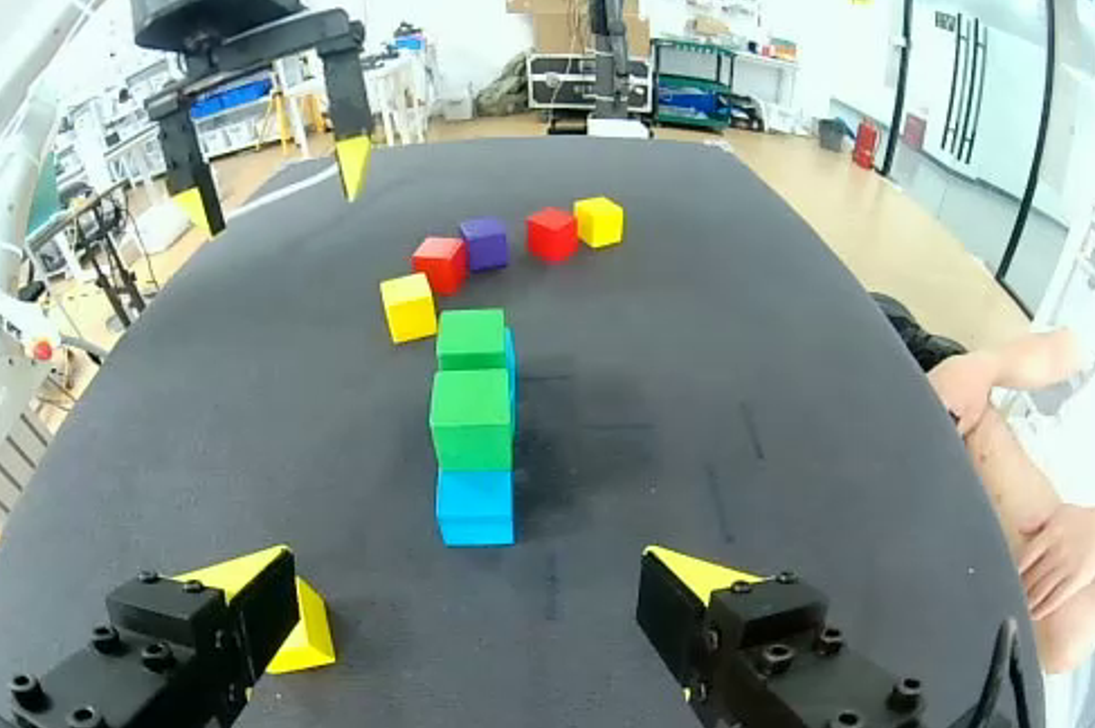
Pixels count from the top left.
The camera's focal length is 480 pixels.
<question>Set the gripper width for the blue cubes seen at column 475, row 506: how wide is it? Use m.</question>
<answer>Approximately 0.032m.</answer>
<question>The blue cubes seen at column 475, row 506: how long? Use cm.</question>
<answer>Probably 10.6cm.</answer>
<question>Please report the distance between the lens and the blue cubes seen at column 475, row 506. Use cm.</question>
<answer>It's 18.4cm away.</answer>
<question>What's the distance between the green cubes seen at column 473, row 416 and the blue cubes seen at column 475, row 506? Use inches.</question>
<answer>They're about 1.5in apart.</answer>
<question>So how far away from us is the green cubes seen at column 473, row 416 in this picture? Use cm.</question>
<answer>Looks like 17.6cm.</answer>
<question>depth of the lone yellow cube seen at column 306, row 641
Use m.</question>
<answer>That's 0.145m.</answer>
